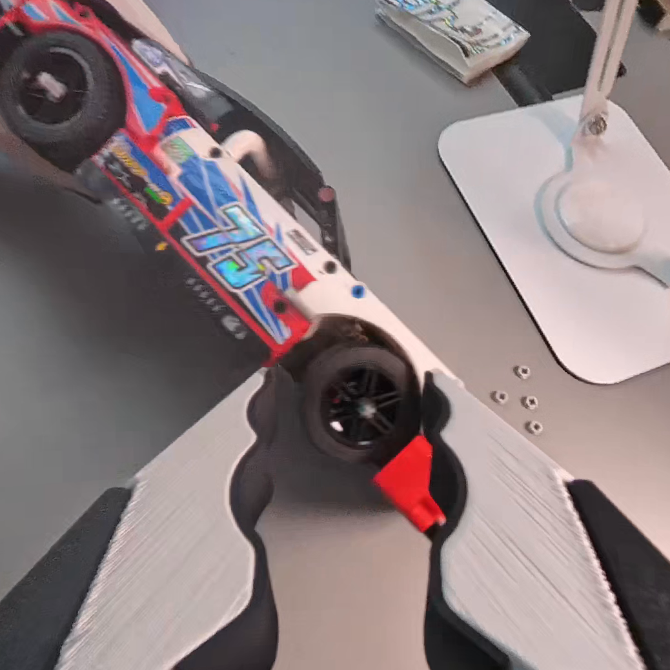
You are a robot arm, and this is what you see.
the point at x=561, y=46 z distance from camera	485 millimetres
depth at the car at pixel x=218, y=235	190 millimetres
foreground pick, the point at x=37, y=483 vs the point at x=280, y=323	the point at x=280, y=323
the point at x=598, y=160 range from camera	411 millimetres
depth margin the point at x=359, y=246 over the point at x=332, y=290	179 millimetres
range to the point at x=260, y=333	175 millimetres
